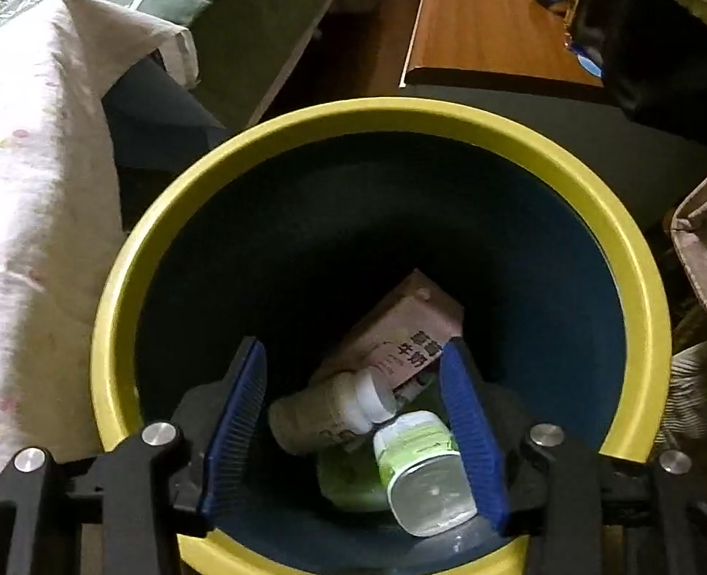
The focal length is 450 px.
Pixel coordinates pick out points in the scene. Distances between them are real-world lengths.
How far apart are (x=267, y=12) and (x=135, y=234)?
1.014 meters

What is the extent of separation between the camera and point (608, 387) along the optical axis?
155mm

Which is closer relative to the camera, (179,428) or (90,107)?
(179,428)

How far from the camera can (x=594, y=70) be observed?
0.410 m

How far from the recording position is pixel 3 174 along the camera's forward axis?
0.156 m

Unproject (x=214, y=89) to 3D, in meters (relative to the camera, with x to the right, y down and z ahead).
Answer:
(-0.289, -0.403, 0.828)

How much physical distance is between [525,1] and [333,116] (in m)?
0.518

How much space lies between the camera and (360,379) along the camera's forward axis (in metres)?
0.304

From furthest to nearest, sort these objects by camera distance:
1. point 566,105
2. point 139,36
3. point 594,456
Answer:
point 566,105
point 139,36
point 594,456

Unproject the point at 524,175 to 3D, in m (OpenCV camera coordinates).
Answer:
(0.084, -0.053, 0.203)

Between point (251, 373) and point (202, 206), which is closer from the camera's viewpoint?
point (251, 373)

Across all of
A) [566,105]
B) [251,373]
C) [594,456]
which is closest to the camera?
[594,456]

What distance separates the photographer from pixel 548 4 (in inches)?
19.55

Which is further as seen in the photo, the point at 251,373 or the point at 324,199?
the point at 324,199

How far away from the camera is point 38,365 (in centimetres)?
12.9

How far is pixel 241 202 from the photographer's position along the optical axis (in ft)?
0.742

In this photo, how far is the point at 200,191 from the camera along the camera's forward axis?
0.208 m

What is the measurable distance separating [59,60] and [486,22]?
50.3 cm

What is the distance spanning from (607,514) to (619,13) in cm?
31.9

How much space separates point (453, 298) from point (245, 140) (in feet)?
0.554

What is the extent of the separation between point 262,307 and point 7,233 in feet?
0.505

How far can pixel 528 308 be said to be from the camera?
23.9 cm

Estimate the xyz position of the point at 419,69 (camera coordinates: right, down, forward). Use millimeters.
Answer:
(74, -238, 449)
